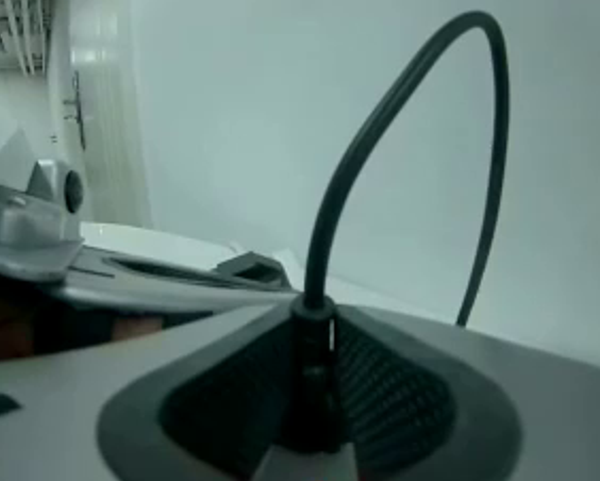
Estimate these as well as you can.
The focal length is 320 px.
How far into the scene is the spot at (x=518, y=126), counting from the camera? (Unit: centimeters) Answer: About 13.6 centimeters.
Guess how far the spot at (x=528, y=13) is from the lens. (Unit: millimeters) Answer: About 104 millimeters.
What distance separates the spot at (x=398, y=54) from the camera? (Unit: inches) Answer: About 6.2 inches.
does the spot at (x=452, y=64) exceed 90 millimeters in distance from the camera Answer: Yes.
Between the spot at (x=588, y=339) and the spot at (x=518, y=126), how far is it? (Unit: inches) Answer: About 5.5 inches.
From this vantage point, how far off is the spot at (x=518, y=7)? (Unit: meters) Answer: About 0.105 meters.
